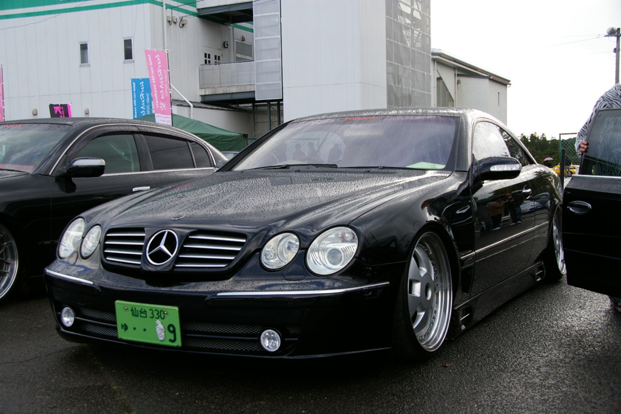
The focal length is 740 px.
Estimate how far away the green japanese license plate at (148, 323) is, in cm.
303.7
